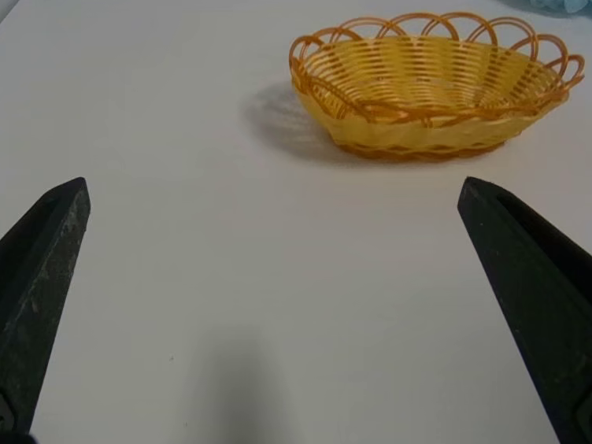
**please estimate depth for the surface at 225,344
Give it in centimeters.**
23.7cm

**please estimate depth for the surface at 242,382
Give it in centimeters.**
22.4cm

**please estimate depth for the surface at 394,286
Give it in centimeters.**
26.8cm

